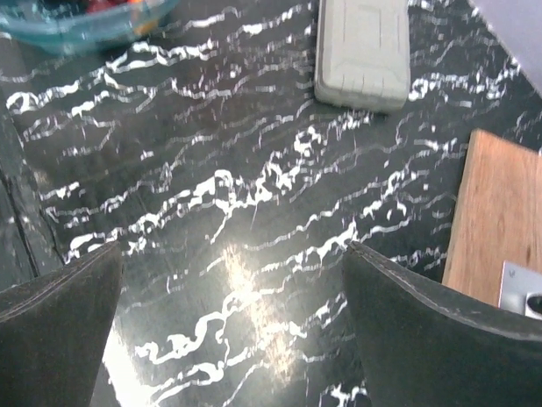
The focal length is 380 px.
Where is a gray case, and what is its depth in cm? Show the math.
Position in the image: (363, 75)
Endpoints: (317, 49), (409, 49)
Apparent size = 409 − 317 = 92 px
Actual size ≈ 12.4 cm
Distance = focal length × actual size ÷ apparent size = 380 × 12.4 ÷ 92 = 51.2 cm
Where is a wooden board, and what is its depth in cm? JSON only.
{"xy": [531, 209], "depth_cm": 49.2}
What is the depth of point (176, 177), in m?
0.465
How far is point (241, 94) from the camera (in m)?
0.509
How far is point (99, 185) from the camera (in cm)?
45.2
